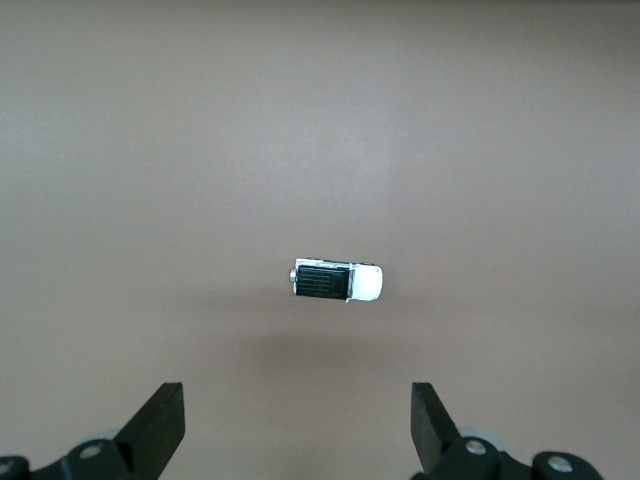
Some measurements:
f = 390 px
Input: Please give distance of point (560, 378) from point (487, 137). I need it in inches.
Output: 15.0 in
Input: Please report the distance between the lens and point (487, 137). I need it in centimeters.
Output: 55.6 cm
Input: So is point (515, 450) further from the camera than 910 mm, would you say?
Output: no
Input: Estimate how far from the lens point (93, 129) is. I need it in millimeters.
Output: 556 mm
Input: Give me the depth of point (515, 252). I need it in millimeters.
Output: 570 mm
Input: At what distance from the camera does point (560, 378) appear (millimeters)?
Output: 585 mm
